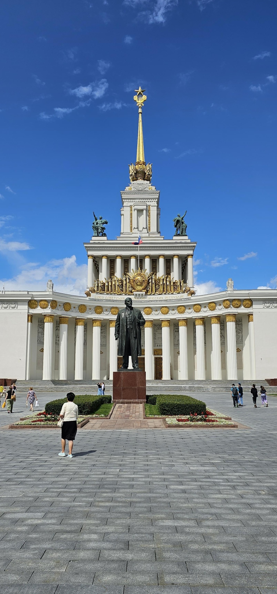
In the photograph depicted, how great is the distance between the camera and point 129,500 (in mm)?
5793

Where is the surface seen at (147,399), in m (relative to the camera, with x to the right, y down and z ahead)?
(0.49, 5.75, 22.15)

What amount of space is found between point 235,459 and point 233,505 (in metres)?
3.18

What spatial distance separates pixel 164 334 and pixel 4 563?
4450cm

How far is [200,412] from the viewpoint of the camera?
16453 mm

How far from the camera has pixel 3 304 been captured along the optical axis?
45.1 meters

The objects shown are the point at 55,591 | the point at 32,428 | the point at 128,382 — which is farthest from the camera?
the point at 128,382

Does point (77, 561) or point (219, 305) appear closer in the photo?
point (77, 561)

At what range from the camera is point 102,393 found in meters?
28.5

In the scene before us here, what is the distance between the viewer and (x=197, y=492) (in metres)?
6.21

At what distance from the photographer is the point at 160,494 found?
6080 millimetres

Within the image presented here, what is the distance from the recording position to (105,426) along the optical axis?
1416cm

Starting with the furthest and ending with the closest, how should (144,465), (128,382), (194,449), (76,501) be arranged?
(128,382) → (194,449) → (144,465) → (76,501)

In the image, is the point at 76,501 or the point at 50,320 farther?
the point at 50,320

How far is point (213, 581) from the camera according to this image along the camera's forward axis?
11.4 feet

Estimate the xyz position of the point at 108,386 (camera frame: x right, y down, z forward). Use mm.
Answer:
(-2995, 8990, 39706)

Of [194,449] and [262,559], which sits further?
[194,449]

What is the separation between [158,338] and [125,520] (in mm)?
46259

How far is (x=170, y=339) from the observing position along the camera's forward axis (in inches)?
1929

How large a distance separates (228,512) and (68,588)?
2684 mm

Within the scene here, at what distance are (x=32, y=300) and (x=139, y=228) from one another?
2598cm

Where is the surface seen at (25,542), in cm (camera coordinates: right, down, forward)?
(-126, 274, 433)

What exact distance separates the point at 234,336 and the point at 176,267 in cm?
1857
